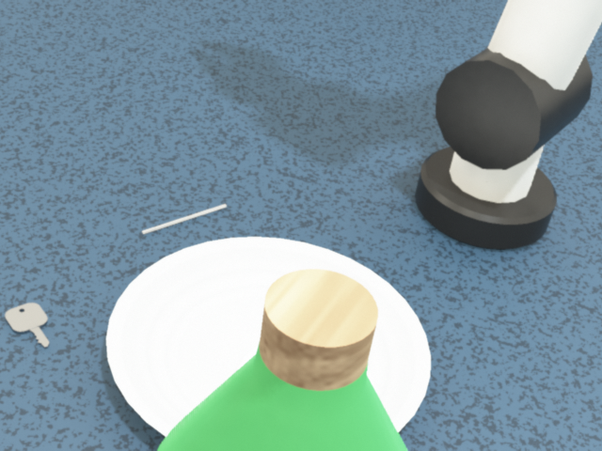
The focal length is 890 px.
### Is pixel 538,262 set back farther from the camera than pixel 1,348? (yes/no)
yes

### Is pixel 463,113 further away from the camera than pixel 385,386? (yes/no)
yes

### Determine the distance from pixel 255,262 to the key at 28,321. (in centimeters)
roughly 17.7 centimeters

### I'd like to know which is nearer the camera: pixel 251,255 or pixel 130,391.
pixel 130,391

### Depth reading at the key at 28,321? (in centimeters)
roughly 64.2 centimeters

